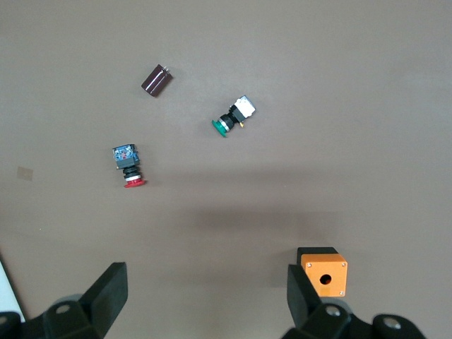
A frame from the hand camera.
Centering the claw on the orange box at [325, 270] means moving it 196mm to the right and 164mm down.
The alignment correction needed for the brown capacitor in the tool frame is 104mm to the left and 186mm up.
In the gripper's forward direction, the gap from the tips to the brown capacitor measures 341mm.
